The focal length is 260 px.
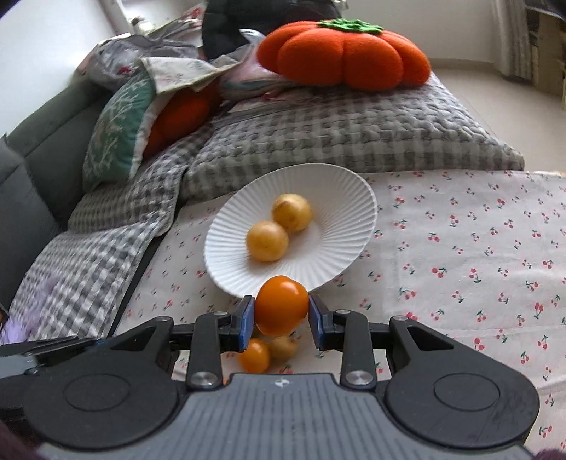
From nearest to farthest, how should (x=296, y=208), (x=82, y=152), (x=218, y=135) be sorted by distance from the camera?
(x=296, y=208)
(x=218, y=135)
(x=82, y=152)

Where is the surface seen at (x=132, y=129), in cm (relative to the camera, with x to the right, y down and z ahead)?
(-32.0, -23.8, 46.3)

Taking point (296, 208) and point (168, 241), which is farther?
point (168, 241)

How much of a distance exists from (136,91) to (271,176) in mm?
416

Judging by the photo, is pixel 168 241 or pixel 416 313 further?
pixel 168 241

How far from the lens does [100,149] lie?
48.0cm

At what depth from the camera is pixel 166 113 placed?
54.0 cm

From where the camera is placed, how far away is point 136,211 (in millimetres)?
468

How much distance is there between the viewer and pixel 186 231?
1.396 feet

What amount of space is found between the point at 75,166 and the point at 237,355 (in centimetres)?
82.1

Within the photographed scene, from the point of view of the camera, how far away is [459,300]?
0.690 feet

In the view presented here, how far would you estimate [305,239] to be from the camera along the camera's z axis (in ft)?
1.048

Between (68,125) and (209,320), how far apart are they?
1.009m

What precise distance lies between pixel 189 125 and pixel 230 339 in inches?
24.15

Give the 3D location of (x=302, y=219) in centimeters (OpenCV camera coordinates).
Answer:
(2.5, -2.4, 30.6)

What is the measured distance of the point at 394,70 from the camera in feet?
1.134

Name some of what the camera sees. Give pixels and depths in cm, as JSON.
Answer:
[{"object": "white ribbed plate", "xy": [226, 268], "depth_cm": 29.6}, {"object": "teal cushion", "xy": [113, 141], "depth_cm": 46.0}, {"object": "sheet", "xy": [460, 247], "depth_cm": 24.4}, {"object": "grey-and-white checked blanket", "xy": [336, 141], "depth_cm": 36.5}, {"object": "orange pumpkin cushion", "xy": [343, 53], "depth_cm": 35.4}]

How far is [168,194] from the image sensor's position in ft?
1.465
